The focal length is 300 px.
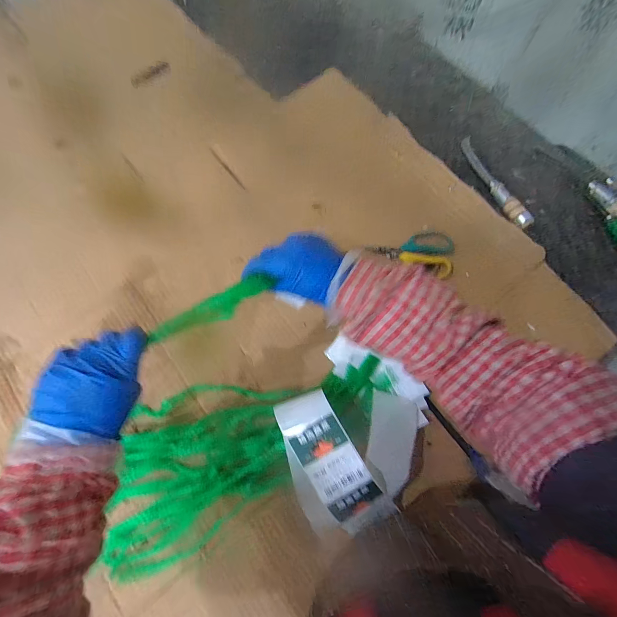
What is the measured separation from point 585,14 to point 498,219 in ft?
1.039

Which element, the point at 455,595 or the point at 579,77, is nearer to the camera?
the point at 455,595

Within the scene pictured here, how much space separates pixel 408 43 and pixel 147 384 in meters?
0.839

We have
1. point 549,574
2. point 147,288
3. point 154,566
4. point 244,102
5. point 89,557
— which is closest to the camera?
point 549,574

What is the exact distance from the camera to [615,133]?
49.2 cm

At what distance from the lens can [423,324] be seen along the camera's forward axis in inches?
10.77

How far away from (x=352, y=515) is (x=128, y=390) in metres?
0.277

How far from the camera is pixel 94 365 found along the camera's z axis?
0.817 feet

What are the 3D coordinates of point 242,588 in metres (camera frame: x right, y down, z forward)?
(-0.082, 0.346, 0.368)

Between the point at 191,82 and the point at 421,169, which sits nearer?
the point at 421,169

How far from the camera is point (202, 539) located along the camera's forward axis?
0.377 meters

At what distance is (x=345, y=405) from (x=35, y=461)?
1.030ft

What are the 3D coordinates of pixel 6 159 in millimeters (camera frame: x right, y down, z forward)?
(-575, -283, 568)

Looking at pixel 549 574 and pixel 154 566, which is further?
pixel 154 566

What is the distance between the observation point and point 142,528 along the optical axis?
381 mm

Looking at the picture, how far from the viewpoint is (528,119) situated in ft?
1.871

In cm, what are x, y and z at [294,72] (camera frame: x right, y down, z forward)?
(-2.9, -48.0, 60.7)

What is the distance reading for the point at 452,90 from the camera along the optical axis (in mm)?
591

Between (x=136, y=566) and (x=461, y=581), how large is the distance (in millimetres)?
393

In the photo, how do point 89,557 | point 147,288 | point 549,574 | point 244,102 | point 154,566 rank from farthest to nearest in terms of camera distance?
point 244,102, point 147,288, point 154,566, point 89,557, point 549,574

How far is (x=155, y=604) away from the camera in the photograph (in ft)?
1.188

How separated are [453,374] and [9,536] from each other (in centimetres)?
34.1

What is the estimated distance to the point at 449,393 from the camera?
0.282 meters
